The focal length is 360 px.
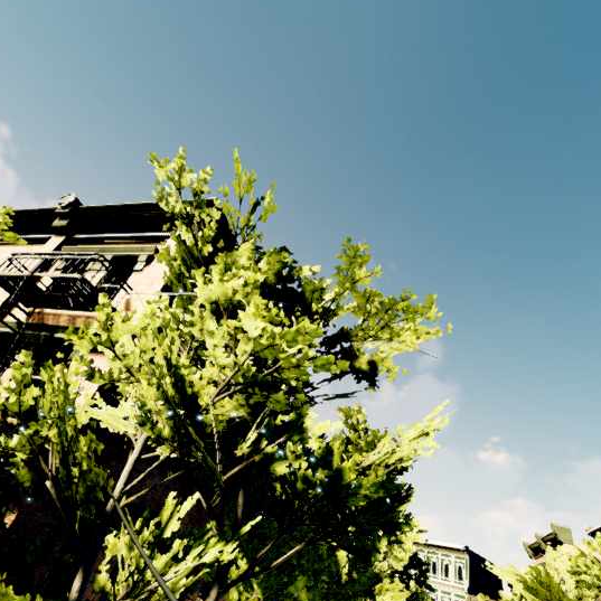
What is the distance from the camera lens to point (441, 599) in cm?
4132

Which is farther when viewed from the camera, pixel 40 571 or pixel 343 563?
pixel 343 563

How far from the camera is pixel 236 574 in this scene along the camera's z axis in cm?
570

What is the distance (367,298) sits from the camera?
550cm

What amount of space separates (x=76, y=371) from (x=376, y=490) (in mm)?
4276

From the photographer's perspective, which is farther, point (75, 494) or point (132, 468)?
point (132, 468)

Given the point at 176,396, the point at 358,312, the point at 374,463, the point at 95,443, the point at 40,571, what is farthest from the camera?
the point at 40,571

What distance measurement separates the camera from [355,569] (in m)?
9.14

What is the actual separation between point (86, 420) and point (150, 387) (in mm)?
884

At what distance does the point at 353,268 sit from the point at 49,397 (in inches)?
176

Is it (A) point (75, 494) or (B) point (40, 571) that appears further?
(B) point (40, 571)

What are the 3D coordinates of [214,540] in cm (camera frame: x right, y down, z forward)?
(-106, 295, 427)

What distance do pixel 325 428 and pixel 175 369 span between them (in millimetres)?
2154

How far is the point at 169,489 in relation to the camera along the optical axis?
9921 mm

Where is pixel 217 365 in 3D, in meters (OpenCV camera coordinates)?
(-0.91, 0.72, 3.90)

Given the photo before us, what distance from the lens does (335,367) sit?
13.3 ft

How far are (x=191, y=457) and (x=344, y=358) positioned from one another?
10.7 feet

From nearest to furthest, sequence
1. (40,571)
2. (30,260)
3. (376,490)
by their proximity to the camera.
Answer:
(376,490) → (40,571) → (30,260)

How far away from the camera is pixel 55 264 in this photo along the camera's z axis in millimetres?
11424

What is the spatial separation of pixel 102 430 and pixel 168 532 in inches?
136

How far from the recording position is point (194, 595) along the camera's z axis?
1123 centimetres

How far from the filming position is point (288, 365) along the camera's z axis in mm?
4037

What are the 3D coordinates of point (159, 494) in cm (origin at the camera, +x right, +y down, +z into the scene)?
(-385, 531, 952)
